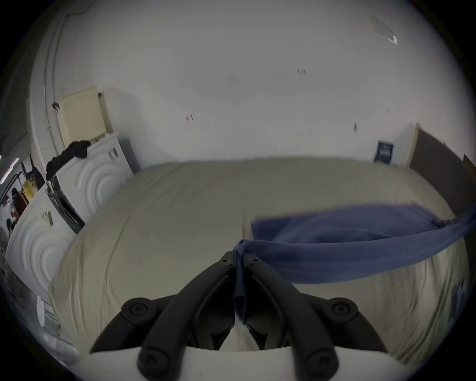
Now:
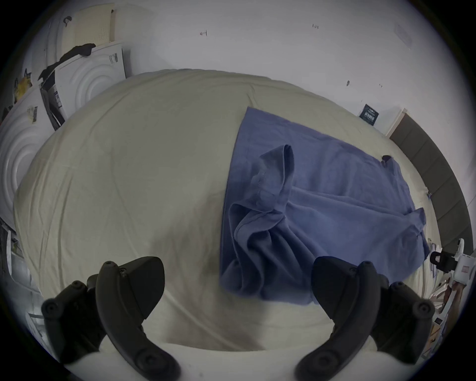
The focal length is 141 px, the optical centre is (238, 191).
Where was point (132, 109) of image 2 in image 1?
[132, 245]
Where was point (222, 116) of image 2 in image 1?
hidden
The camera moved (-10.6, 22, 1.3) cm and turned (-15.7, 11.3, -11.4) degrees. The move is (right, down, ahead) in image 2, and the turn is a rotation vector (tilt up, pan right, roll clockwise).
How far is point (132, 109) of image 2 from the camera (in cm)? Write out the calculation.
In image 1: (132, 245)
Lens distortion: too large to triangulate
Depth by eye ≈ 25.7 cm
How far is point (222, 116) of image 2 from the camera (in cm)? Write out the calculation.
In image 1: hidden, so can't triangulate
Depth by eye ≈ 25.2 cm
